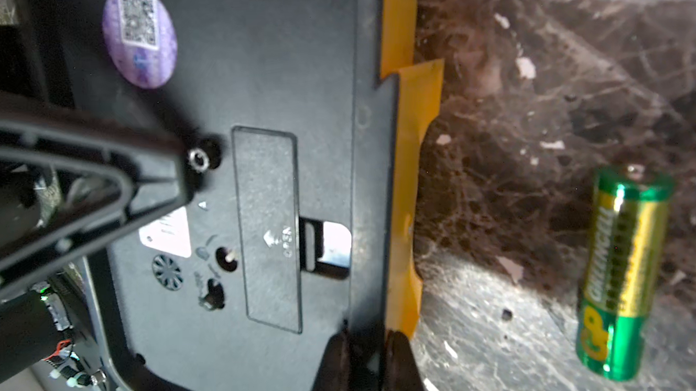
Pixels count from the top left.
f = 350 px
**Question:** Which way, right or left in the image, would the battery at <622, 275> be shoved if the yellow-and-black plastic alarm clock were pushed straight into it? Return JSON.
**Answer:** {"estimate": "right"}

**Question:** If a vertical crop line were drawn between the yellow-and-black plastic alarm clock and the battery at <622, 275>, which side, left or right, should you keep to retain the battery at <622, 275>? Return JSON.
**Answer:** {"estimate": "right"}

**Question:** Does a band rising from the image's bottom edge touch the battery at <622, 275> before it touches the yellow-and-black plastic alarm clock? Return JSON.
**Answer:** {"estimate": "yes"}

